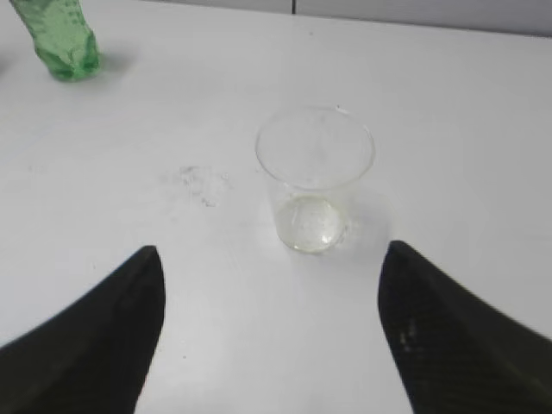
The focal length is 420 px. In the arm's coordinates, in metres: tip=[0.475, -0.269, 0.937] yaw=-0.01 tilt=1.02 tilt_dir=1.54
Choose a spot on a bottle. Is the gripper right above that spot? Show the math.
Bottle: pixel (65, 45)
Going straight down, the gripper lands at: (258, 385)
Offset right in the picture ≈ -0.193 m
Offset up in the picture ≈ 0.314 m
Picture right, in the arm's axes = (cos(yaw), sin(yaw)) = (cos(-0.01), sin(-0.01)) = (1.000, -0.010)
Picture up, in the arm's axes = (-sin(yaw), cos(yaw)) = (0.010, 1.000)
Move = offset right × picture right + offset up × picture up = -0.193 × (1.000, -0.010) + 0.314 × (0.010, 1.000) = (-0.190, 0.316) m
New position = tip + move = (0.475, -0.269) + (-0.190, 0.316) = (0.285, 0.047) m
Distance to move = √((-0.190)² + 0.316²) = 0.369 m
Lined up (within 0.02 m)? 0.369 ≥ 0.02, so no
